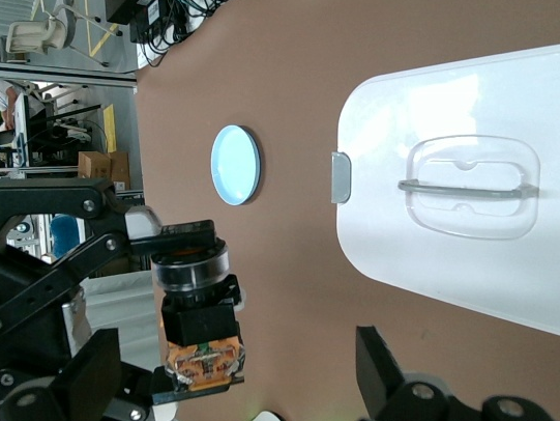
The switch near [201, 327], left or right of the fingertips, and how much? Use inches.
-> left: 0.7in
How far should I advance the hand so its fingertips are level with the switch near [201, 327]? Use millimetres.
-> 14mm
